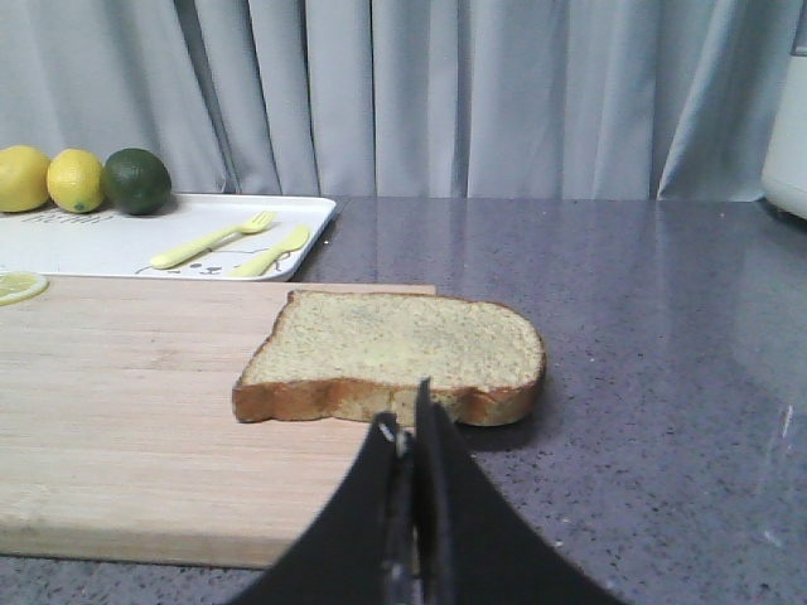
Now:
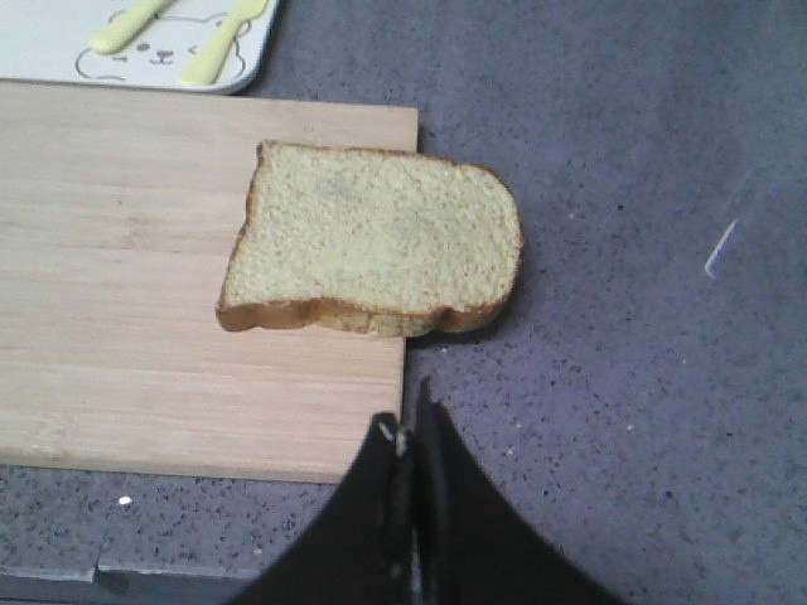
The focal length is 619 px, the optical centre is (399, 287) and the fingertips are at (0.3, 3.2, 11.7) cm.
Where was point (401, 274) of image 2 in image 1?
[423, 364]
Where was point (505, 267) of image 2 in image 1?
[528, 365]
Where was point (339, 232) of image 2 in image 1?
[361, 339]
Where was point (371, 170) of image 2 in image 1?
[392, 304]
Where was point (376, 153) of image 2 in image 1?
[397, 295]
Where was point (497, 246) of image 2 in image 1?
[518, 350]
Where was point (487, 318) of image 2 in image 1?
[515, 403]
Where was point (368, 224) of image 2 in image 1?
[390, 334]
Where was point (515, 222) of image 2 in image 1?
[533, 337]
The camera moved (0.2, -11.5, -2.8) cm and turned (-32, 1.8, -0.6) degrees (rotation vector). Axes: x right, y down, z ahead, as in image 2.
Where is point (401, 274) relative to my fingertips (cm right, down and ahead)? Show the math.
Match in image 1: (423, 364)
Lens distortion: small
With the camera's turn undone = (423, 364) rotated by (32, -1.8, 0.6) degrees = (405, 0)
Shift in y = 0 - 274 = -274 px
Pixels from centre = 0 - 287 = -287 px
Depth = (focal length * move down - pixels from centre * move ahead) / shift = (619 * (-11.5) - (-287) * (-2.8)) / (-274) = (-7118.5 - 803.6) / (-274) = -7922.1 / (-274) = 28.9 cm
Right of the camera = (x - centre x) * depth / focal length = (401 - 399) * 28.9 / 619 = 0.1 cm
Down from the camera = (y - centre y) * depth / focal length = (274 - 287) * 28.9 / 619 = -0.6 cm
Offset = (right, down, depth) - fingertips = (0.1, -0.6, 28.9) - (0.3, 3.2, 11.7) = (-0.2, -3.8, 17.2) cm
Would closing now pinch that exact spot? no
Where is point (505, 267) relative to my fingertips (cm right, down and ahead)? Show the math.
Match in image 1: (528, 365)
Lens distortion: small
With the camera's turn undone = (528, 365) rotated by (32, -1.8, 0.6) degrees = (519, 3)
Shift in y = 3 - 267 = -264 px
Pixels from centre = 3 - 287 = -284 px
Depth = (focal length * move down - pixels from centre * move ahead) / shift = (619 * (-11.5) - (-284) * (-2.8)) / (-264) = (-7118.5 - 795.2) / (-264) = -7913.7 / (-264) = 30.0 cm
Right of the camera = (x - centre x) * depth / focal length = (505 - 399) * 30.0 / 619 = 5.1 cm
Down from the camera = (y - centre y) * depth / focal length = (267 - 287) * 30.0 / 619 = -1.0 cm
Offset = (right, down, depth) - fingertips = (5.1, -1.0, 30.0) - (0.3, 3.2, 11.7) = (4.8, -4.2, 18.3) cm
Would closing now pinch that exact spot? no
